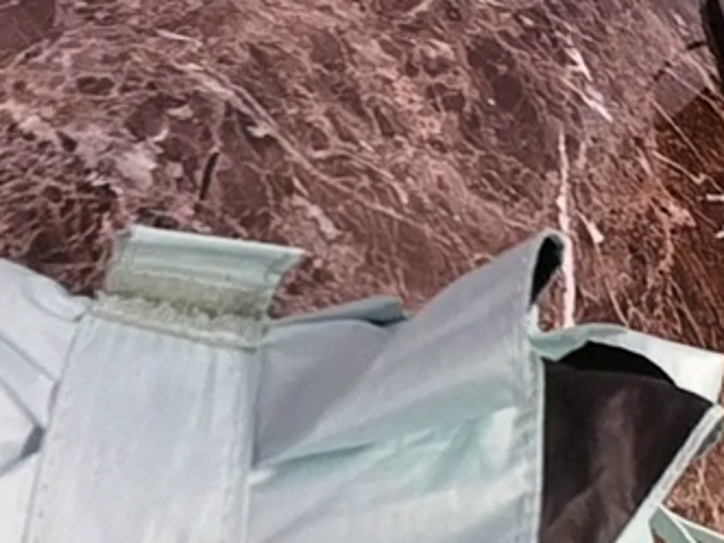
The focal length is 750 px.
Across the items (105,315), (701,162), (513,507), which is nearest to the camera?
(513,507)

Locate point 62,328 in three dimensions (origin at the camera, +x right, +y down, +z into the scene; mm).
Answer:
(-48, 9, 114)

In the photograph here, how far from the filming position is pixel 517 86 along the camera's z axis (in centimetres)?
28.2

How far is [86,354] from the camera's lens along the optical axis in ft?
0.365

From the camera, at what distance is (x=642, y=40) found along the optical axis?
37.2 cm

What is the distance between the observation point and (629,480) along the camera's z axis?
0.330 ft

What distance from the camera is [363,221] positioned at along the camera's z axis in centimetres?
20.6

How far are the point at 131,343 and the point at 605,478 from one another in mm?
76

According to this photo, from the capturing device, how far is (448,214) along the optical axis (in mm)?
223

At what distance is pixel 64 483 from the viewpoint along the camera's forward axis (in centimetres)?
9.7

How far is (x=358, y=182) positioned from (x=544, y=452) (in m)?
0.125

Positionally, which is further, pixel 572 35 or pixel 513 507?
pixel 572 35

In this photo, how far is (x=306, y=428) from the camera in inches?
4.19

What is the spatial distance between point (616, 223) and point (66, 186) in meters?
0.190

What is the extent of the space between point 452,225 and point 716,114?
0.769 ft

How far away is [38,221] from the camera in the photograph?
160 mm

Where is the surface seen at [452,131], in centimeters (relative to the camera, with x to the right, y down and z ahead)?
(3.0, -4.7, 24.6)

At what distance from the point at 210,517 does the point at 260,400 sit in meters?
0.022

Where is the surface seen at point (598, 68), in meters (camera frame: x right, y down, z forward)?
(0.108, -0.094, 0.325)

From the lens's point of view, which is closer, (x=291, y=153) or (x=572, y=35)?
(x=291, y=153)

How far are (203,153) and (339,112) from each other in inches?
1.99

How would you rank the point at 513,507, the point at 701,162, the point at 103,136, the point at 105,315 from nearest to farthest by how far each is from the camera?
the point at 513,507, the point at 105,315, the point at 103,136, the point at 701,162
